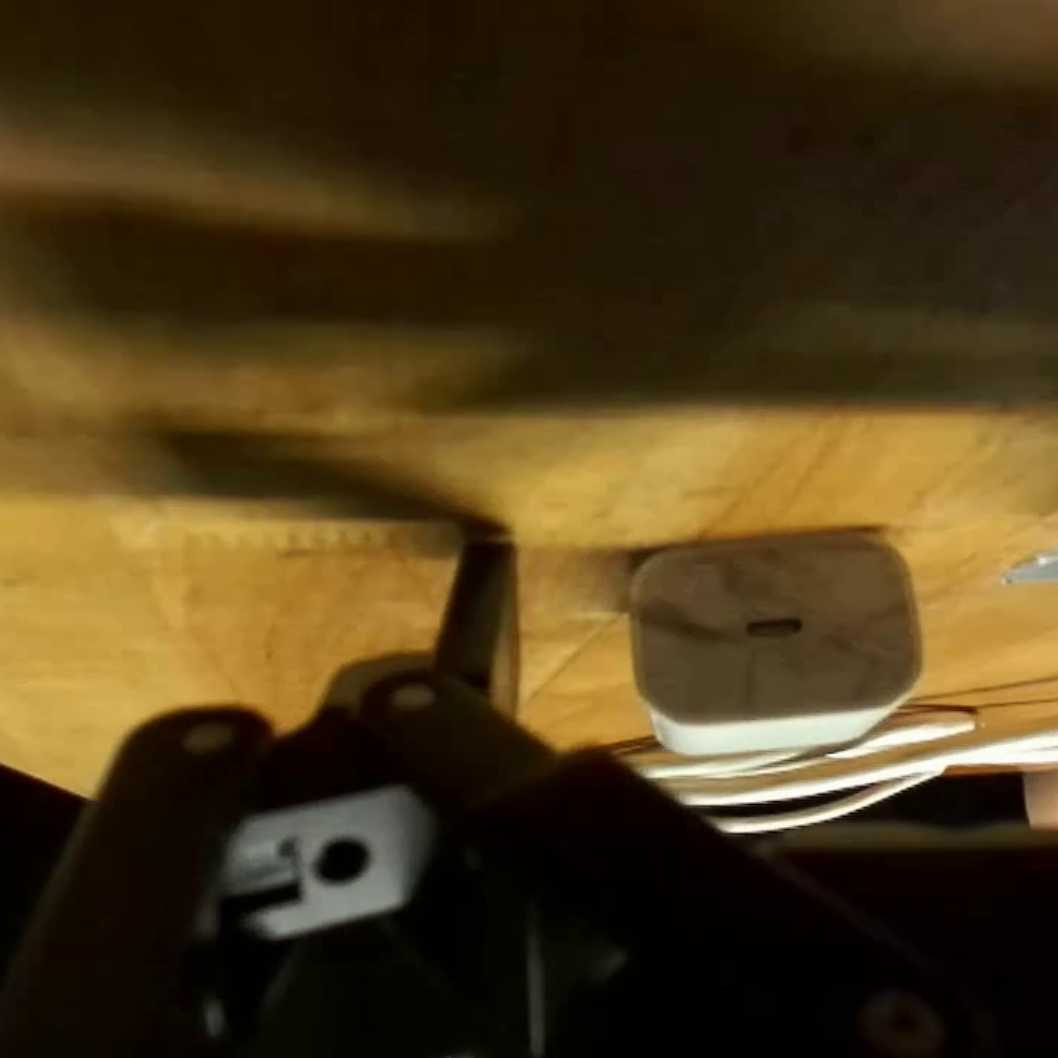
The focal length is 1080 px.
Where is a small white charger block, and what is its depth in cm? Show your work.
Location: (775, 637)
Opposite edges: (634, 656), (917, 630)
Apparent size = √((917 − 634)² + (656 − 630)²) = 284 px
Real size ≈ 4.1 cm
Depth = focal length × real size / apparent size = 1080 × 4.1 / 284 = 15.6 cm
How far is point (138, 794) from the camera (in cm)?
9.7
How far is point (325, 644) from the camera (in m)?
0.195
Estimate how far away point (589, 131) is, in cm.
6.9
